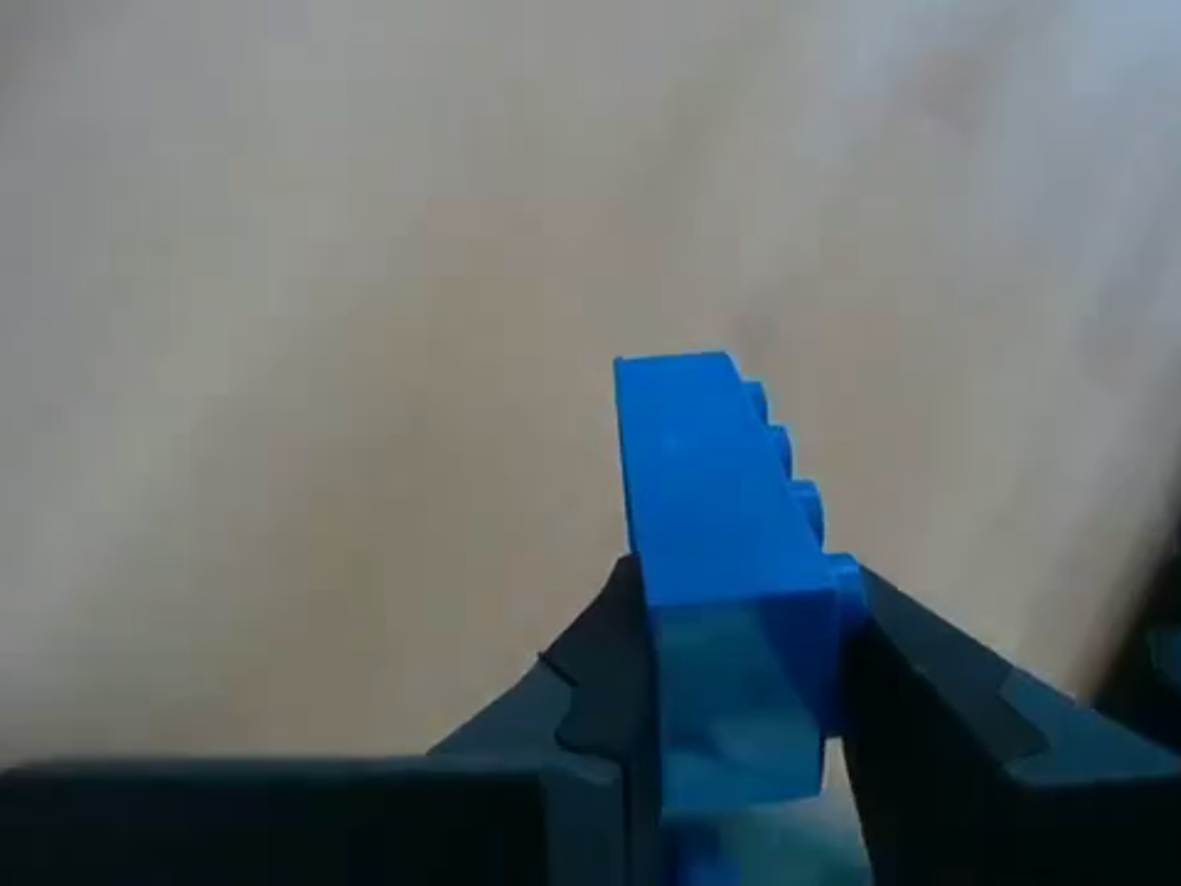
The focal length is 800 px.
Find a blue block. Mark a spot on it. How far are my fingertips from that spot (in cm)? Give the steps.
Where the fingertips would meet: pixel (742, 590), depth ≈ 11.0 cm
Blue block: pixel (751, 599), depth ≈ 7.8 cm
Ahead = object depth - fingertip depth = 7.8 - 11.0 = -3.2 cm
Right of the fingertips ≈ -0.2 cm
Down from the fingertips ≈ -0.5 cm
Distance = √(ahead² + right² + down²) = √((-3.2)² + (-0.2)² + (-0.5)²) = 3.2 cm
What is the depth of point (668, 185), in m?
0.302
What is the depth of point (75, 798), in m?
0.035
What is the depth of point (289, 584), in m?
0.268
